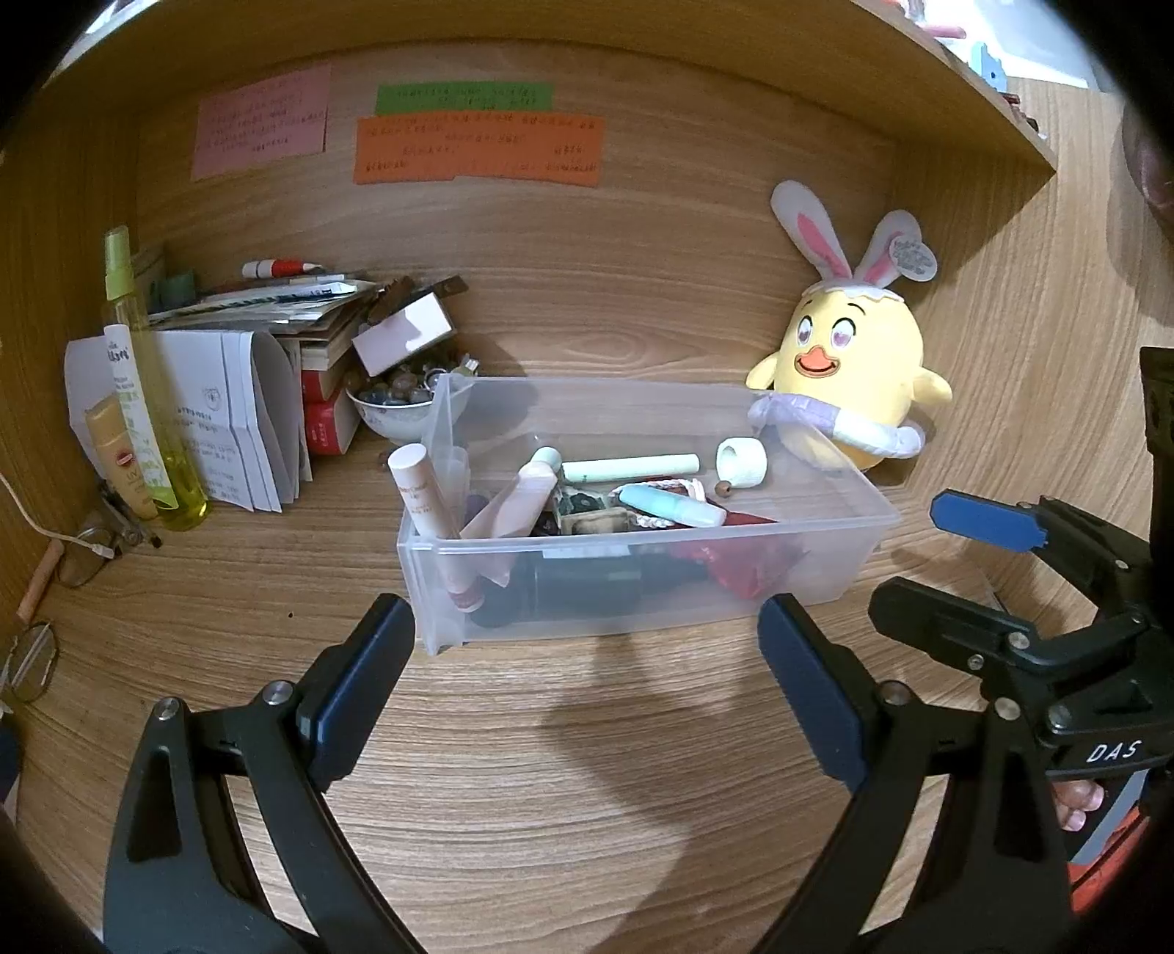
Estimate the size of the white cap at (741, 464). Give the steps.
Actual size ≈ 3.8 cm
Opposite edges: (741, 437), (741, 487)
Size in the image = 487 - 437 = 50 px
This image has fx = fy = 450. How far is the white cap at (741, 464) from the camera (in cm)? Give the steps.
Depth = focal length · actual size / size in the image = 450 · 3.8 / 50 = 34.2 cm
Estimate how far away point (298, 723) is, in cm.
6.0
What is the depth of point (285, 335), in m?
0.242
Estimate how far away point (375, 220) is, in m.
0.307
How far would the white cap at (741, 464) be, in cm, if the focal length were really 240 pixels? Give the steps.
Depth = focal length · actual size / size in the image = 240 · 3.8 / 50 = 18.2 cm
